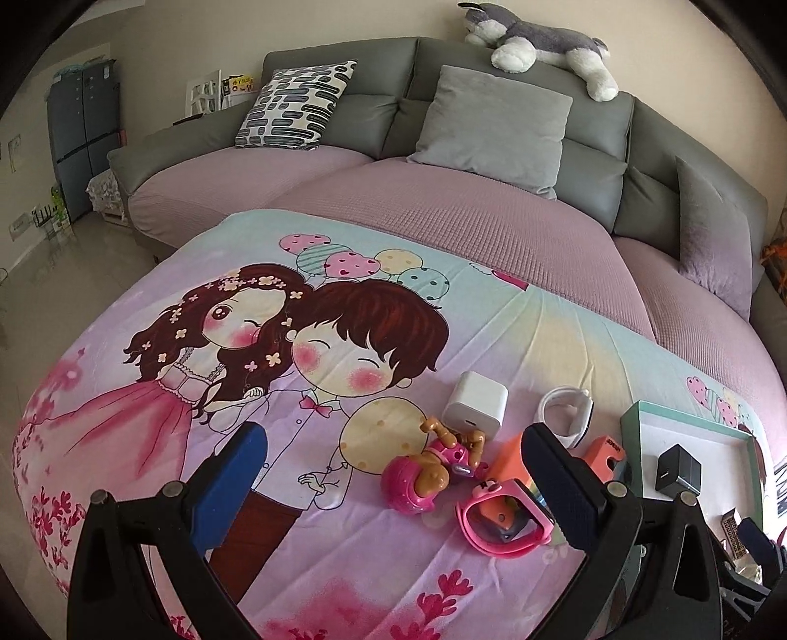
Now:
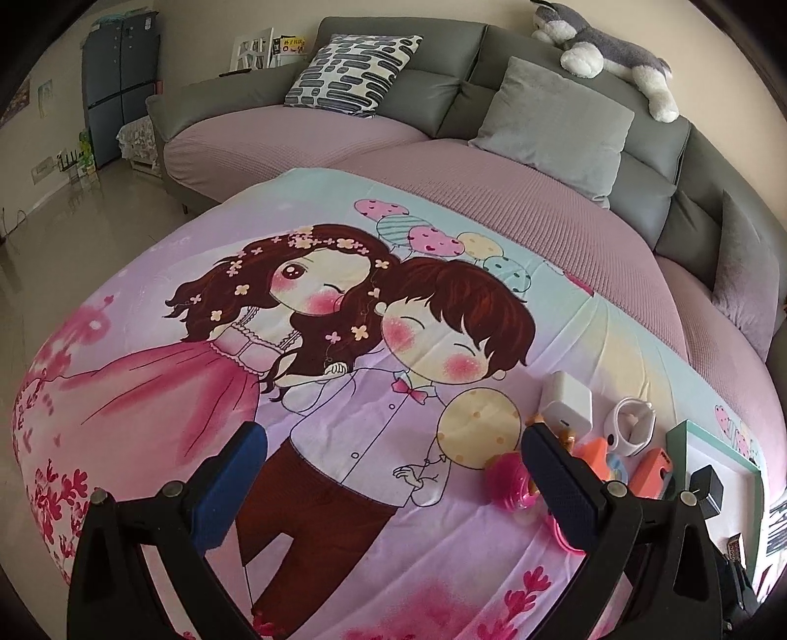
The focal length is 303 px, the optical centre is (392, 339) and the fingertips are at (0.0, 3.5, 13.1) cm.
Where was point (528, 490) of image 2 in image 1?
[414, 492]
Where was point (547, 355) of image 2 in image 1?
[461, 357]
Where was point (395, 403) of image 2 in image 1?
[302, 418]
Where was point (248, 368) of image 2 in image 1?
[184, 399]
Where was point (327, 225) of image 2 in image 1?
[252, 266]
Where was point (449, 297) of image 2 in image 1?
[357, 315]
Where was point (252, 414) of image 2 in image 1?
[185, 436]
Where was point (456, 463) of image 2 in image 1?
[357, 469]
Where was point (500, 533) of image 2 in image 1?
[406, 536]
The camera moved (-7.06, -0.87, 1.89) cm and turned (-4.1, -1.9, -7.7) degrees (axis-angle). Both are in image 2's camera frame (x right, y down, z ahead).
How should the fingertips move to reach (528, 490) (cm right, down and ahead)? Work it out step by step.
In image 1: (414, 492)
Lens distortion: too large to triangulate
Depth by eye ~ 14.5 cm
Right of the camera ~ 7.8 cm
Down from the camera ~ 8.6 cm
Offset = (right, down, depth) - fingertips = (7.8, 8.6, 14.5) - (0.0, 3.5, 13.1) = (7.8, 5.1, 1.4) cm
Between the fingers? no
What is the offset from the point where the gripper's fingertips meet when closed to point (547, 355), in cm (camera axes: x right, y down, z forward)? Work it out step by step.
In image 1: (461, 357)
Lens distortion: too large to triangulate
Depth by eye ~ 24.8 cm
Right of the camera ~ 14.0 cm
Down from the camera ~ 1.5 cm
Offset = (right, down, depth) - fingertips = (14.0, 1.5, 24.8) - (0.0, 3.5, 13.1) = (14.0, -2.0, 11.7) cm
Between the fingers? no
